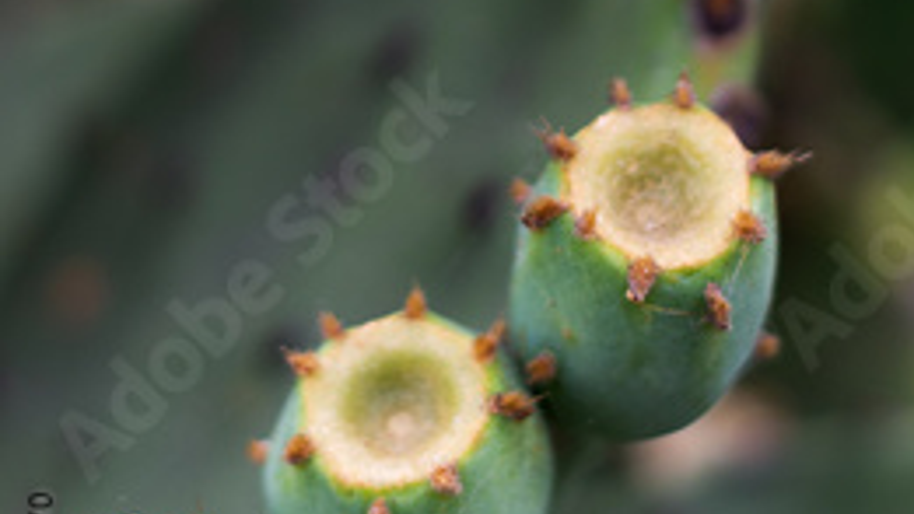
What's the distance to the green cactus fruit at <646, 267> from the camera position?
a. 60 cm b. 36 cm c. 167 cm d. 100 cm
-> b.
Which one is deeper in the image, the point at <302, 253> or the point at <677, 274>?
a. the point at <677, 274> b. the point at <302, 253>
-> b.
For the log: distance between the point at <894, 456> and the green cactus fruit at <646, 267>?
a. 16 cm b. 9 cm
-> a.
